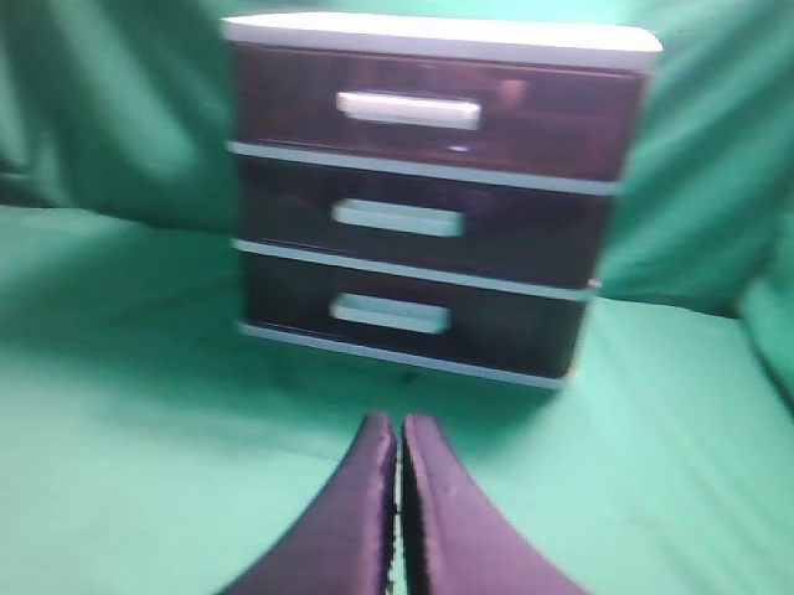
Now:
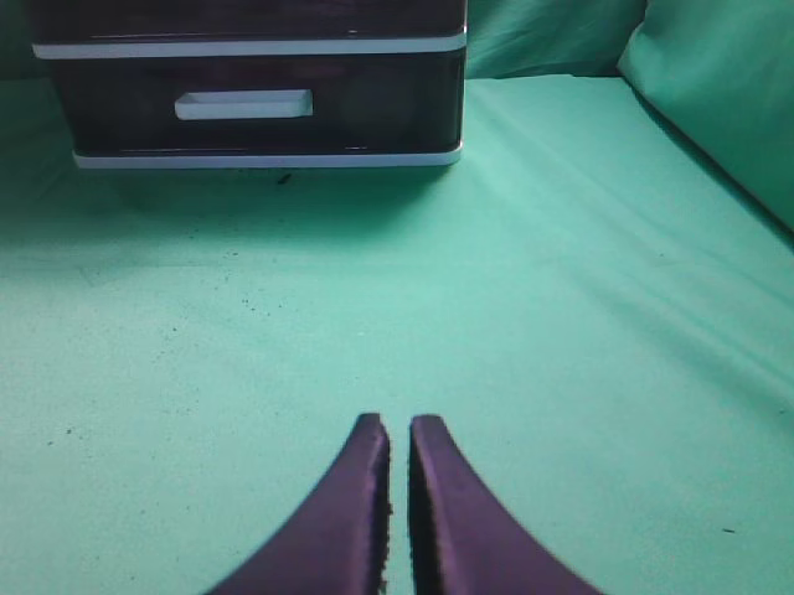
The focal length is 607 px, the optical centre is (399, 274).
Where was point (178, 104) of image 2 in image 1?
[334, 305]
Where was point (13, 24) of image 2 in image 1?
[212, 188]
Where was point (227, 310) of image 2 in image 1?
hidden
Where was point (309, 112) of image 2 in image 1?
[443, 330]
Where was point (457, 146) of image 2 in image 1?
[567, 375]
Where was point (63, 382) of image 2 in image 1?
[205, 557]
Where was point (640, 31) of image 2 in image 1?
[766, 282]
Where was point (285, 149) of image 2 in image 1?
[414, 349]
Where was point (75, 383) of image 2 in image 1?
[214, 561]
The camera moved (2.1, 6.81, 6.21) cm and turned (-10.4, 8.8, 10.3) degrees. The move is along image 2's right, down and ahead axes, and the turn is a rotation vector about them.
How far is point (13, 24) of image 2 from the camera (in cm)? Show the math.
In image 1: (212, 188)
Lens distortion: small
Without the rotation = (212, 188) rotated by (10.4, -8.8, -10.3) degrees = (70, 110)
Disparity in y = 110 − 24 = 86 px
Pixels from centre = 110 − 274 = -164 px
Depth = (focal length × move down − pixels from centre × move ahead) ÷ disparity = (607 × 6.81 − (-164) × 6.21) ÷ 86 = (4133.67 − (-1018.44)) ÷ 86 = 5152.11 ÷ 86 = 59.9 cm
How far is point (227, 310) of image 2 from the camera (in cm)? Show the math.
In image 1: hidden, so can't triangulate
Depth by eye ≈ 33.4 cm
